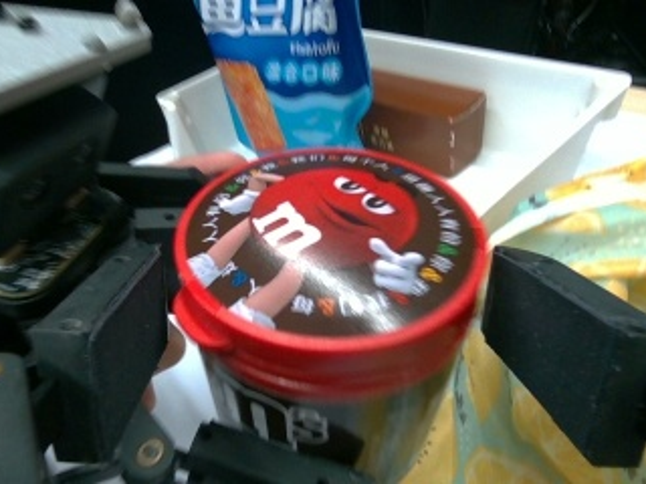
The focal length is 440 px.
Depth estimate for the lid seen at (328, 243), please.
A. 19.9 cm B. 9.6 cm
B
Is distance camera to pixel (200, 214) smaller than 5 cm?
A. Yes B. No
B
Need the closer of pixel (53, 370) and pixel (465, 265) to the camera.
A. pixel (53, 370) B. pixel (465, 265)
A
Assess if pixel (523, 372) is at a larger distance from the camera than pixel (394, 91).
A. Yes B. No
B
